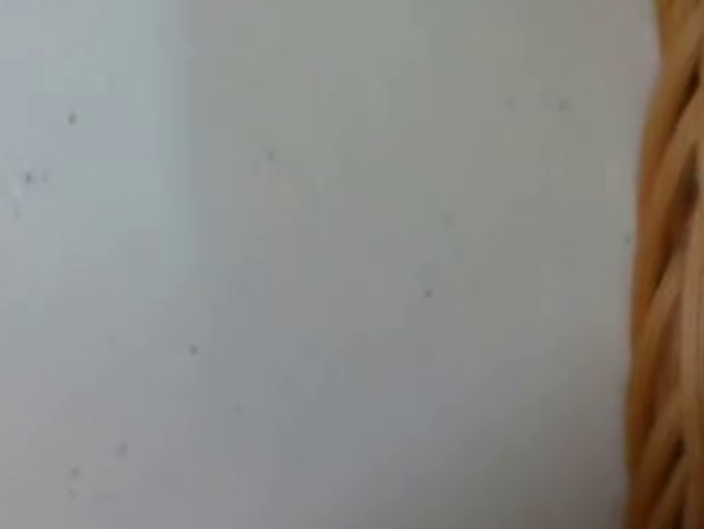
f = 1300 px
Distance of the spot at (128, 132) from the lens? Looks like 118 mm.
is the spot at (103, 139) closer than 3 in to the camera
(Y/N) N.
